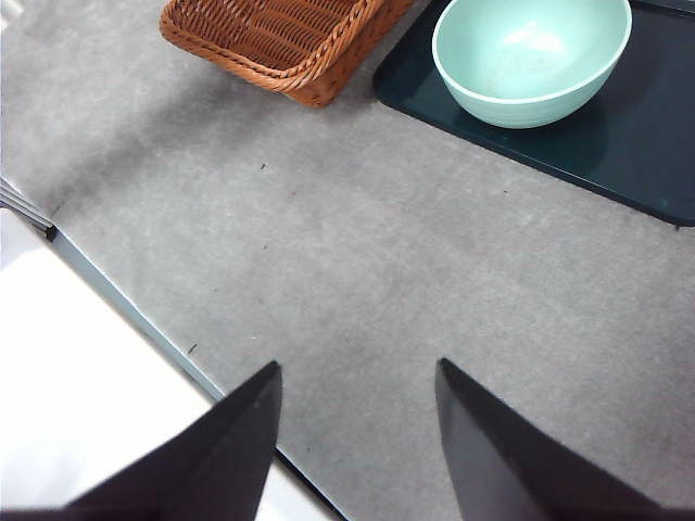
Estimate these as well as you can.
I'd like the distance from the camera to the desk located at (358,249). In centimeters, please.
34.9 cm
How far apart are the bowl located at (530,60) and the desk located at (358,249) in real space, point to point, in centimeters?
19.3 cm
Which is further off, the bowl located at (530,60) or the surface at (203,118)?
The surface at (203,118)
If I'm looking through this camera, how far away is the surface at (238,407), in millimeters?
96 mm
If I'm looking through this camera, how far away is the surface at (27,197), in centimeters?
48.2 cm
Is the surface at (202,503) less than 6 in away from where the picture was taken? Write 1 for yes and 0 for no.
1
